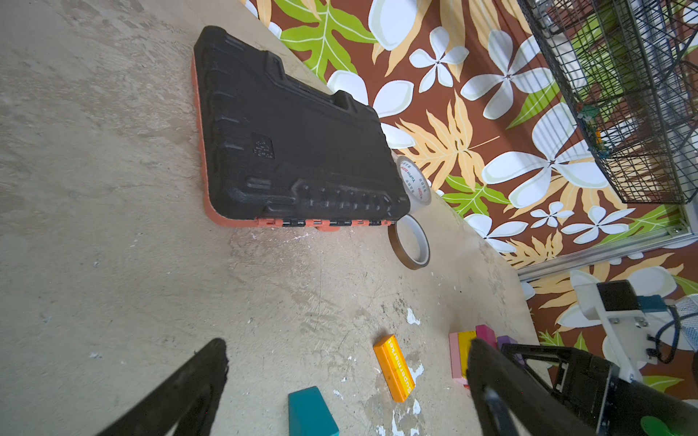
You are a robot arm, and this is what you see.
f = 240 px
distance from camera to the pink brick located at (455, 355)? 37.1 centimeters
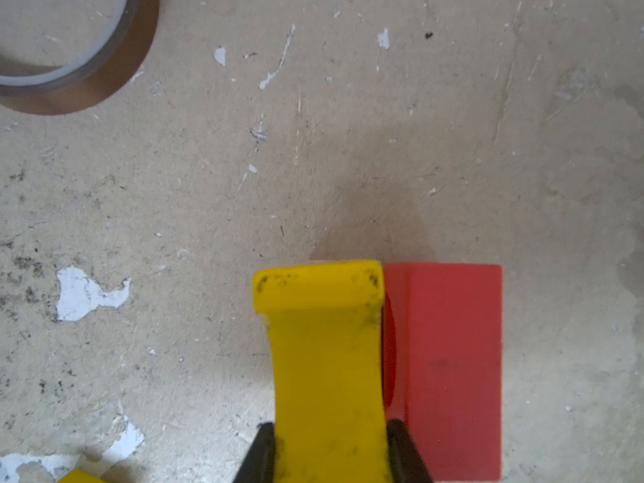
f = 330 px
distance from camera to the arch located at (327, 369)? 8.1 centimeters
